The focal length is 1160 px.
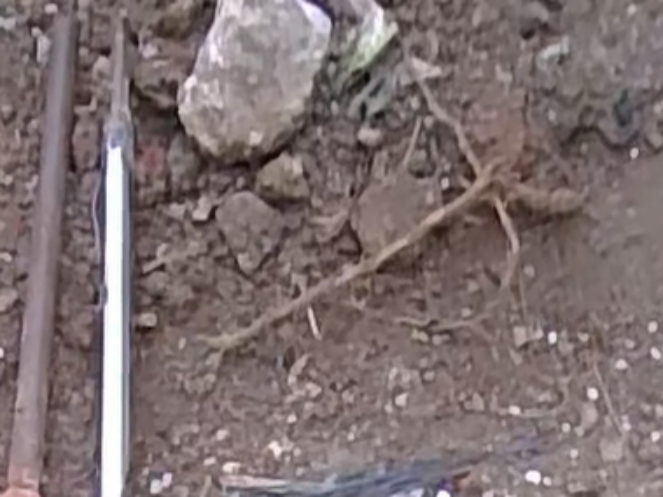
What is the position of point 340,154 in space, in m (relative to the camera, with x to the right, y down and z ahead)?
(0.006, -0.073, 0.906)

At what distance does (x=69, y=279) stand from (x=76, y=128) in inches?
4.76

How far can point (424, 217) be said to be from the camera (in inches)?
34.41

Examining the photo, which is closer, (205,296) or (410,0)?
(205,296)

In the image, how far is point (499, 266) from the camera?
0.925 metres

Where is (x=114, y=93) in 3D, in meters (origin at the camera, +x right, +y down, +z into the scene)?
(-0.173, -0.124, 0.918)

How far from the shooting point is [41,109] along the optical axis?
0.923 meters

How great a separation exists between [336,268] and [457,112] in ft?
0.500

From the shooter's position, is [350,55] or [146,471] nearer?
[146,471]

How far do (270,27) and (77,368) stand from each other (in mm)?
308

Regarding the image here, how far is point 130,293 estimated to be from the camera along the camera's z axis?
2.895ft

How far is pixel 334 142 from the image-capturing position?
35.84 inches

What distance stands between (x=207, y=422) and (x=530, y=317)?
26.6 centimetres

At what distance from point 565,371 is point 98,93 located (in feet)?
1.412

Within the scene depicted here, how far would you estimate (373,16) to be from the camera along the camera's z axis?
3.144 ft

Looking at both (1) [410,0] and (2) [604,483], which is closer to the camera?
(2) [604,483]

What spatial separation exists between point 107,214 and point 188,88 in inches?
4.55

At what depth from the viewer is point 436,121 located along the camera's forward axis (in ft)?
2.975

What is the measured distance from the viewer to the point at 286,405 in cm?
87.6

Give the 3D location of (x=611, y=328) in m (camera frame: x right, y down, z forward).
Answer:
(0.215, 0.061, 0.915)

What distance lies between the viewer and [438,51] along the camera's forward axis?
0.946m
